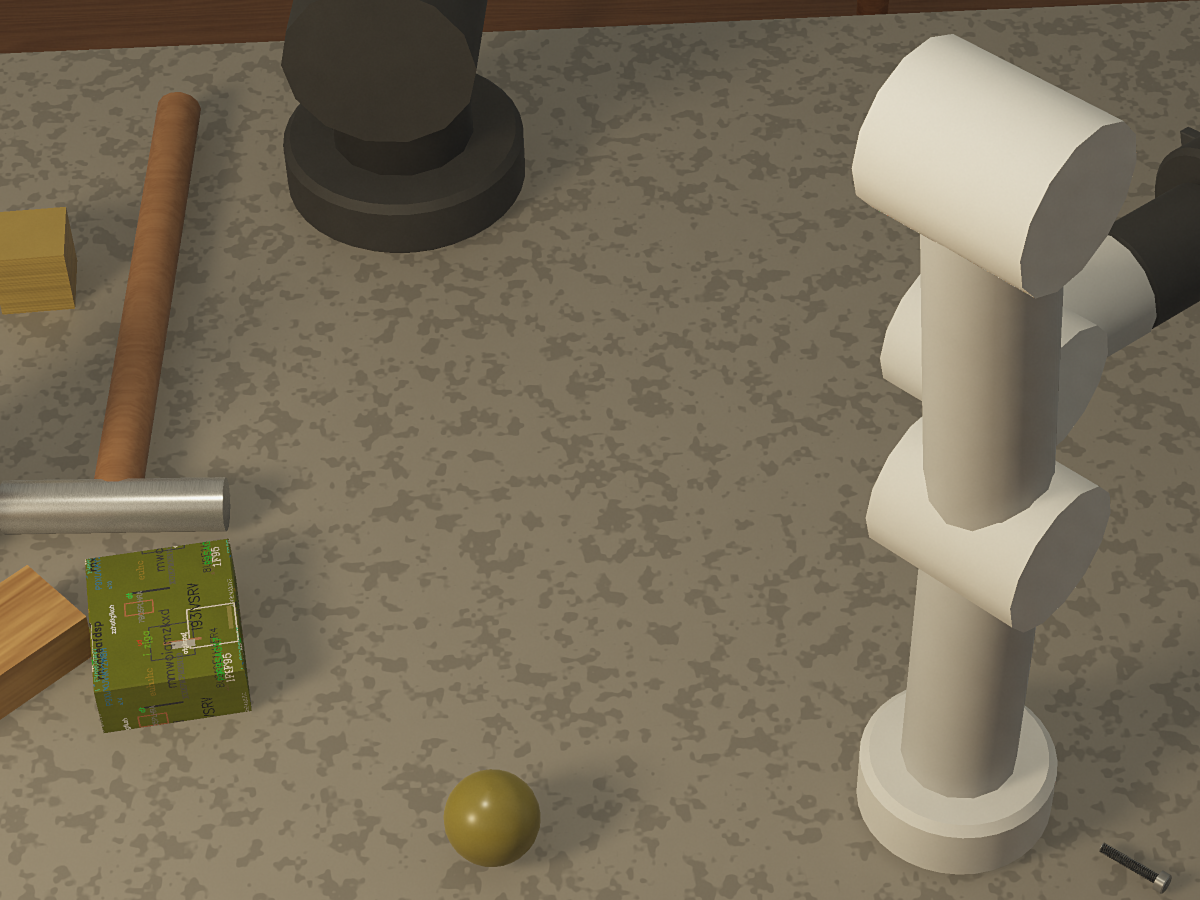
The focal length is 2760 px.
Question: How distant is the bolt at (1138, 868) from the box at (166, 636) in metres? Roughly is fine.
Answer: 0.5 metres.

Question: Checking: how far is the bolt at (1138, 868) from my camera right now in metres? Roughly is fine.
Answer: 1.2 metres.

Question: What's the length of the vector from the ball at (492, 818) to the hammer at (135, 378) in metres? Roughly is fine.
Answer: 0.3 metres.

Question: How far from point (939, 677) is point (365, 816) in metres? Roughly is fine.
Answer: 0.3 metres.

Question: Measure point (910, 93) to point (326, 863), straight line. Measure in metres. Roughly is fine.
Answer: 0.5 metres.

